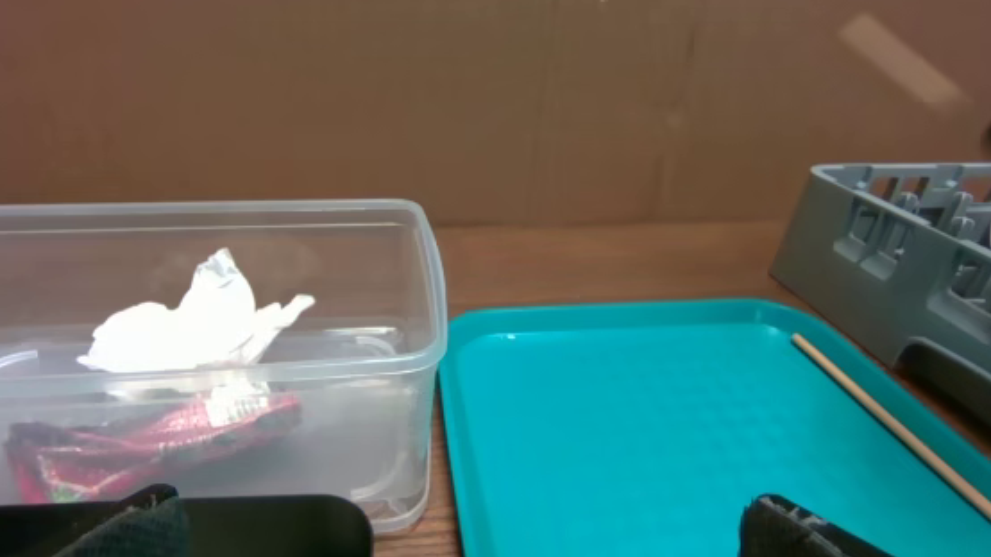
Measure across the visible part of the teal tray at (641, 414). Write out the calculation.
Actual span: about 30.6 cm
Opposite edges: (453, 470), (988, 460)
Apparent span = sqrt((988 - 453)^2 + (470 - 460)^2) = 535 px
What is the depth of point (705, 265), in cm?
56.9
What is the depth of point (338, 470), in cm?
26.6
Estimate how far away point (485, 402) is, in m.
0.378
